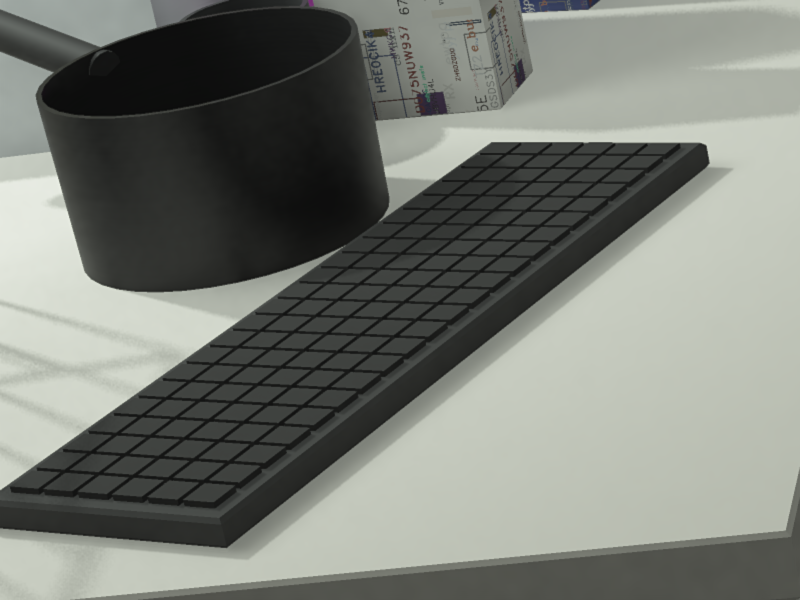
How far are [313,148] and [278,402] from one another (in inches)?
9.45

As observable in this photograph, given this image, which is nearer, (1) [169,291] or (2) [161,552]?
(2) [161,552]

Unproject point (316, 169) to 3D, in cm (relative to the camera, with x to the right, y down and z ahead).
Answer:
(-4.2, -6.6, 171.9)

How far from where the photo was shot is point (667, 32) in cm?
197.4

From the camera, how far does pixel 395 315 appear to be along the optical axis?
62.24 inches

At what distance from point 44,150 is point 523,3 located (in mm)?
305

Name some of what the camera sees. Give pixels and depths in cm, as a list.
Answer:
- pot [213, 159]: 169.6 cm

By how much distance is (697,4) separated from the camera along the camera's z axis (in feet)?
6.61

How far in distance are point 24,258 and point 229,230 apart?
0.17 metres

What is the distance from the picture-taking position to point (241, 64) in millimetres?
1849

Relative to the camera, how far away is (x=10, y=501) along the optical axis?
147.3 centimetres

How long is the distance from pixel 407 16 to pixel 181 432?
1.519 feet

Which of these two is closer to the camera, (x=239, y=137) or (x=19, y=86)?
(x=239, y=137)

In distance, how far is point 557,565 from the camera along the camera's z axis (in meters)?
1.34

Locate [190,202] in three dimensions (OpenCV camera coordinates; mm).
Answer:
(-104, -49, 1704)

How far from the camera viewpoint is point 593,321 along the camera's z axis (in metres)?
1.57

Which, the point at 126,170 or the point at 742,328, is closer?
the point at 742,328

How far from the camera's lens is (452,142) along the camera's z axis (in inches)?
73.36
